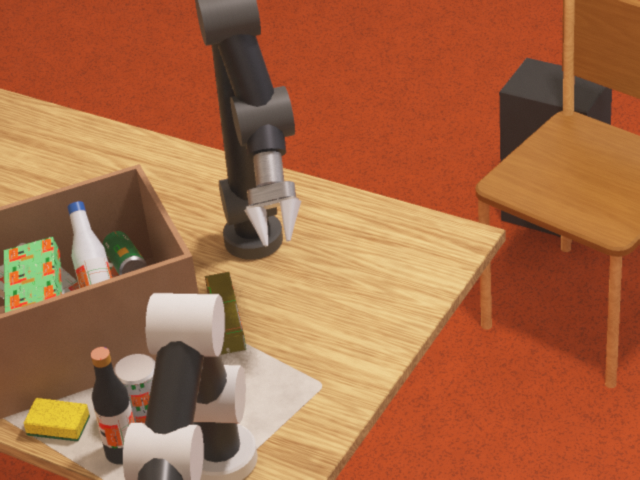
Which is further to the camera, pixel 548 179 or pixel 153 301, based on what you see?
pixel 548 179

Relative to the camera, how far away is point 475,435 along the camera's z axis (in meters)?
4.083

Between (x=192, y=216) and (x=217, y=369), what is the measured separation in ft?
2.523

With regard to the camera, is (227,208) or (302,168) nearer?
(227,208)

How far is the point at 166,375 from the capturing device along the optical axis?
2.473 m

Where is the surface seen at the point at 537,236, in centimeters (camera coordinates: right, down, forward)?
(60.8, -1.0, 464.4)

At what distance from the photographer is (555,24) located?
546.5 centimetres

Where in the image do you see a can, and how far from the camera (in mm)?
(122, 253), 3027 mm

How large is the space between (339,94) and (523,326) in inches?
48.01

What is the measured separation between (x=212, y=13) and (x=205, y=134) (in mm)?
2378

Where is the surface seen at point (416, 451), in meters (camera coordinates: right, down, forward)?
(0.236, 0.516, 4.058)

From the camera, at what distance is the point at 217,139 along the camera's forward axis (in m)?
5.124

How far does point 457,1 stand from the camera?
5.623m

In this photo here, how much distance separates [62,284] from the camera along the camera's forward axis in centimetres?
300.4

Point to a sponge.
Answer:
(57, 419)

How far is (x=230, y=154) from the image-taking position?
3045mm

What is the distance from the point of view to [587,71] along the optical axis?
4176mm

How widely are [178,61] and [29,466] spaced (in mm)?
1795

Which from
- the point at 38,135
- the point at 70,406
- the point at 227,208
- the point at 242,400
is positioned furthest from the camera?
the point at 38,135
